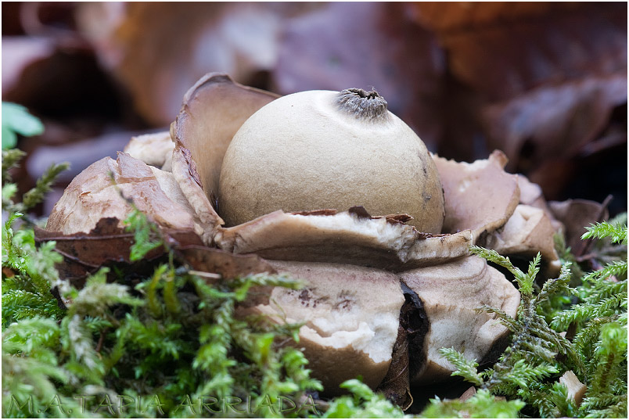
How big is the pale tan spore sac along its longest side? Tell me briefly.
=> My estimate is 35 millimeters.
